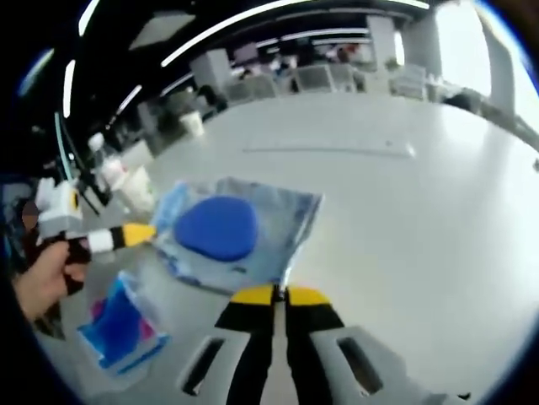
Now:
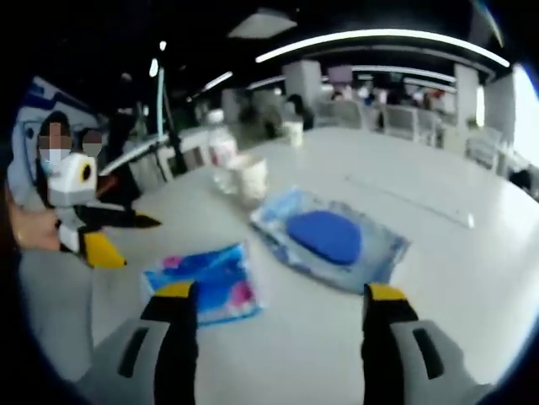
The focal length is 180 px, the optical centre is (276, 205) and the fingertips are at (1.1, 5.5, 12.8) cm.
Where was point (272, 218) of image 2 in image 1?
[162, 227]
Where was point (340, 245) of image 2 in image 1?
[229, 236]
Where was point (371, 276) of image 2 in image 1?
[272, 267]
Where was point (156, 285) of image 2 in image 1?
[92, 338]
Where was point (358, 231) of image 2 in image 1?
[250, 209]
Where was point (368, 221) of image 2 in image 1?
[262, 190]
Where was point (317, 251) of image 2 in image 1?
[207, 253]
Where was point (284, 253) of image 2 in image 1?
[173, 267]
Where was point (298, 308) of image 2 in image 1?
[198, 331]
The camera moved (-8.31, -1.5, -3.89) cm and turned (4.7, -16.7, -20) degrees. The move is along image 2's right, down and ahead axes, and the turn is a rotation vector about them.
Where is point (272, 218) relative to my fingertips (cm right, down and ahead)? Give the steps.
Same point in image 1: (162, 227)
Lens distortion: too large to triangulate
Depth by eye: about 26.6 cm
Right of the camera = (x - centre x) * depth / focal length = (272 - 276) * 26.6 / 180 = -0.6 cm
Down from the camera = (y - centre y) * depth / focal length = (218 - 205) * 26.6 / 180 = 1.9 cm
Offset = (right, down, depth) - fingertips = (-0.6, 1.9, 26.6) - (1.1, 5.5, 12.8) = (-1.7, -3.6, 13.8) cm
Between the fingers? no
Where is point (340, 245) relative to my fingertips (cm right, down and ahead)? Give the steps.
Same point in image 1: (229, 236)
Lens distortion: too large to triangulate
Depth by eye: about 20.2 cm
Right of the camera: about 7.6 cm
Down from the camera: about 4.7 cm
Offset = (right, down, depth) - fingertips = (7.6, 4.7, 20.2) - (1.1, 5.5, 12.8) = (6.5, -0.8, 7.4) cm
Between the fingers? no
